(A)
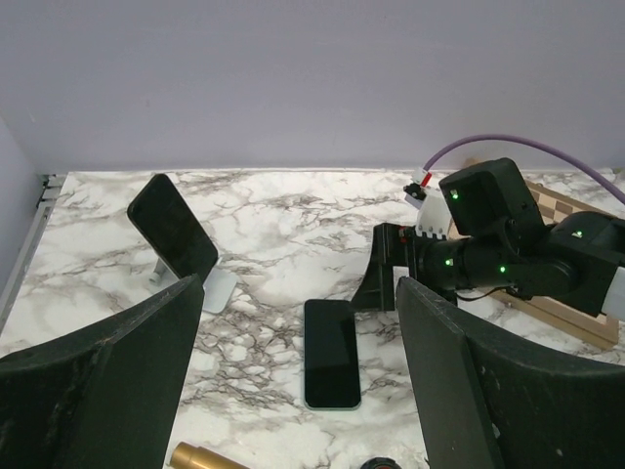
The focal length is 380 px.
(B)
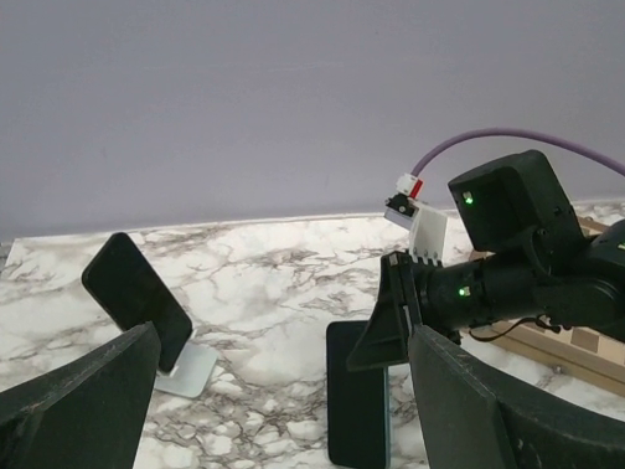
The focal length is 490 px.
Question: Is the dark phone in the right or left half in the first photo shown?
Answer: Left

